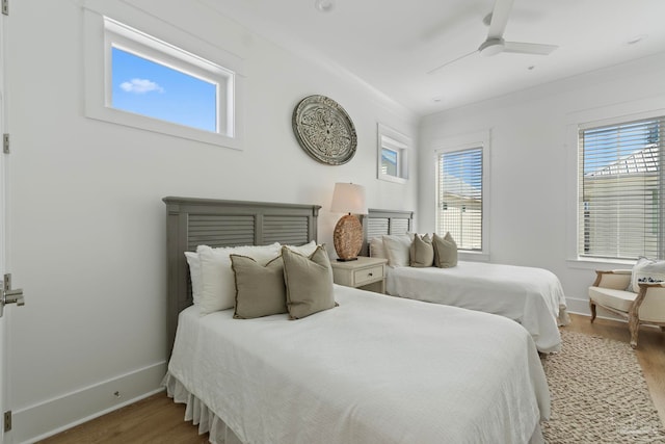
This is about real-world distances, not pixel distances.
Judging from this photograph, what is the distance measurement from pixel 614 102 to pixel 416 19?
2.77 meters

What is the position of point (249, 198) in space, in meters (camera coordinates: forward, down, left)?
(2.57, -0.21, 0.72)

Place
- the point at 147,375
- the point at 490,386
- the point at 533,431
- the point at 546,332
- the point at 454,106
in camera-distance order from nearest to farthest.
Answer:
the point at 490,386 → the point at 533,431 → the point at 147,375 → the point at 546,332 → the point at 454,106

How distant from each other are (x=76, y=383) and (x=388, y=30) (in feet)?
11.5

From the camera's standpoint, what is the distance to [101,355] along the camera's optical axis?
180 centimetres

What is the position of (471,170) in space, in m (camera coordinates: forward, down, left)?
(4.55, -0.80, -2.14)

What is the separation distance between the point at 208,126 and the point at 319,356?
205 cm

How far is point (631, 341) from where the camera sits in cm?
270

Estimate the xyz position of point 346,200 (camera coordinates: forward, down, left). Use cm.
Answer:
(302, -22, -14)

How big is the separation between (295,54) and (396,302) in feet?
8.42

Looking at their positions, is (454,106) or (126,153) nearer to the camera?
(126,153)

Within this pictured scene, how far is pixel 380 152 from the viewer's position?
13.6 ft

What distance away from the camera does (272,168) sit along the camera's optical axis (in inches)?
109

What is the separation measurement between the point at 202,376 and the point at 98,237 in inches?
41.2

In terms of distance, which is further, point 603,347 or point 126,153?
point 603,347

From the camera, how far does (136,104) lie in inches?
79.2

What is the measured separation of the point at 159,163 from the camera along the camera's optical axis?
80.0 inches

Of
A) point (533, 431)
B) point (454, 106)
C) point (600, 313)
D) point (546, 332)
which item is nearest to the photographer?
point (533, 431)

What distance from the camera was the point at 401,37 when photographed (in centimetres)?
282

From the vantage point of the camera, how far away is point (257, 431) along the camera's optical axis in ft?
4.07

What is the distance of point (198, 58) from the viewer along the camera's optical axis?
2.27m

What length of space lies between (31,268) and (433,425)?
6.73ft

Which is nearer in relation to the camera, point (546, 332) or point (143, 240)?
point (143, 240)
